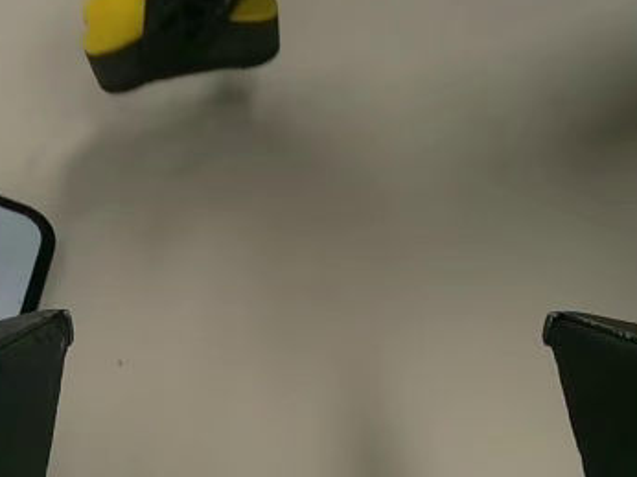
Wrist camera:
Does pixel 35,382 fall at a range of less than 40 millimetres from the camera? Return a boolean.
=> false
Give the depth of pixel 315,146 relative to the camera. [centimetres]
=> 27.5 centimetres.
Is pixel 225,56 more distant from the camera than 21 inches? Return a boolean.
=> false
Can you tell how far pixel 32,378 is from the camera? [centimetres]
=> 8.2 centimetres.
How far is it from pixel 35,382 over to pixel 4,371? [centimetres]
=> My estimate is 1.1 centimetres.
